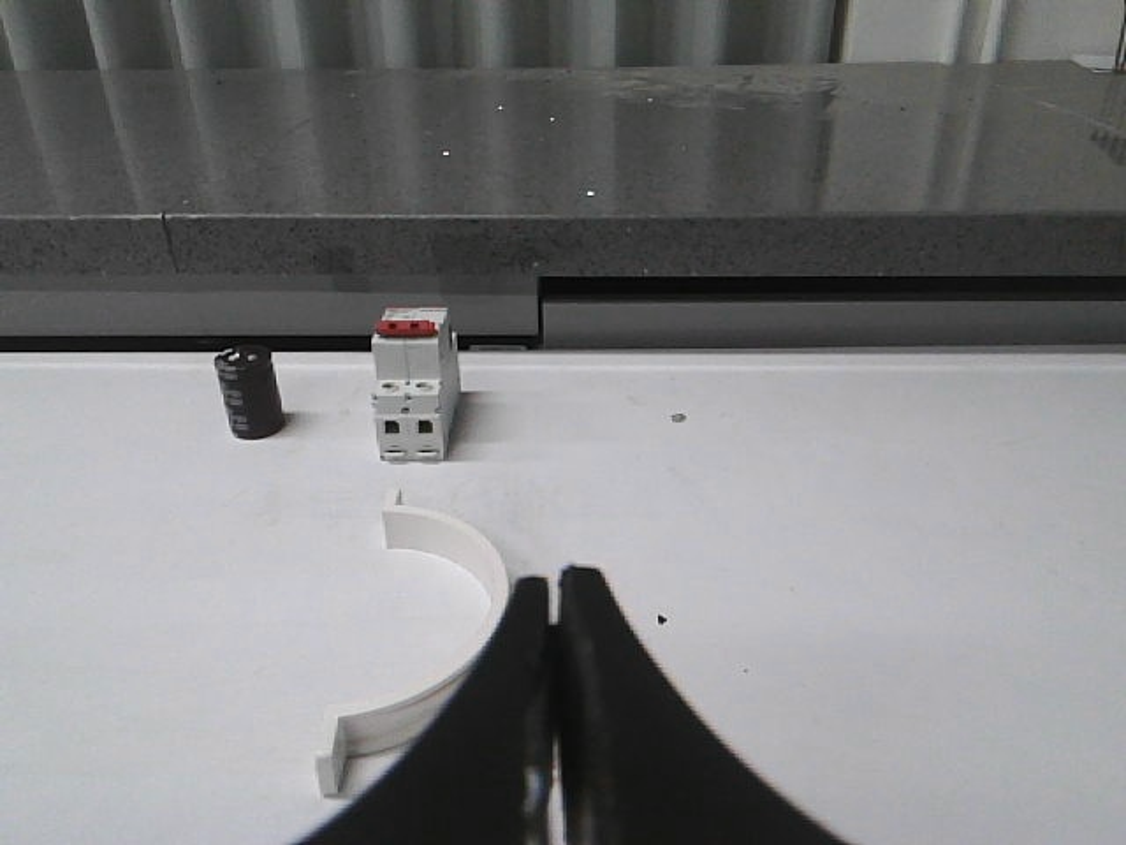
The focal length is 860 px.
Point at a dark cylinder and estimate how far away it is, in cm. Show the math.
Location: (243, 368)
Endpoints: (240, 345), (259, 437)
Apparent span = √((259 - 240)² + (437 - 345)²) = 94 px
Physical span ≈ 5.2 cm
Depth = focal length · physical span / apparent span = 860 · 5.2 / 94 = 47.6 cm
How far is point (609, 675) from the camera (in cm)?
8.5
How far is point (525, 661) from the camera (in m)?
0.088
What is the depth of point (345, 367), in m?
0.573
